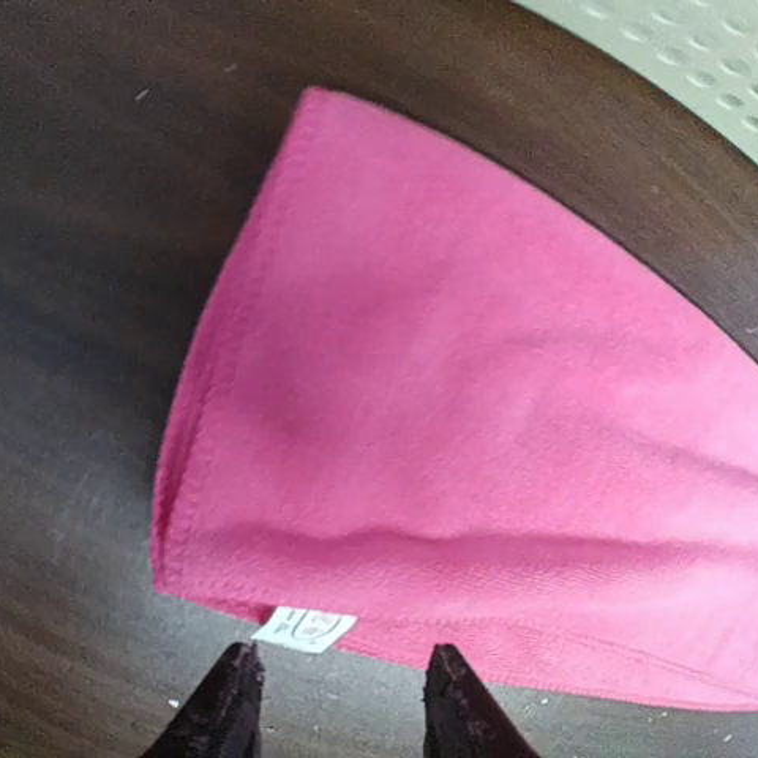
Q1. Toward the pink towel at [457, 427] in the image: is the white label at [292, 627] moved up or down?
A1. up

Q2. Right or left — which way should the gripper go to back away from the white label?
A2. right

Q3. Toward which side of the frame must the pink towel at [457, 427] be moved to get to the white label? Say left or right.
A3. left

